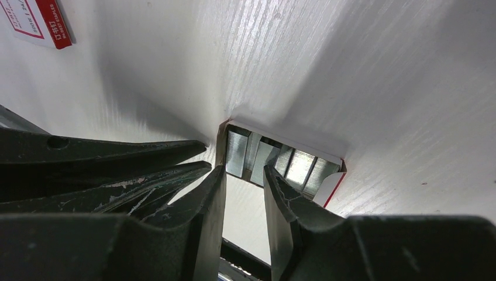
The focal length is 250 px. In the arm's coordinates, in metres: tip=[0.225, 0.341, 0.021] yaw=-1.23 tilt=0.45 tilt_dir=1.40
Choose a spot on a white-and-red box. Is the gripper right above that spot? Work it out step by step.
White-and-red box: at (35, 19)
Going straight down, the gripper lands at: (250, 158)
Gap right in the picture ≈ -0.131 m
Gap up in the picture ≈ 0.071 m
Picture right, in the arm's axes = (cos(yaw), sin(yaw)) = (cos(-1.23), sin(-1.23)) = (0.334, -0.942)
Picture up, in the arm's axes = (-sin(yaw), cos(yaw)) = (0.942, 0.334)
Move = gap right × picture right + gap up × picture up = -0.131 × (0.334, -0.942) + 0.071 × (0.942, 0.334) = (0.023, 0.147) m
Goal = tip + move = (0.225, 0.341) + (0.023, 0.147) = (0.248, 0.488) m
Length of the move = √(0.023² + 0.147²) = 0.149 m
Lined up (within 0.02 m)? 0.149 ≥ 0.02, so no
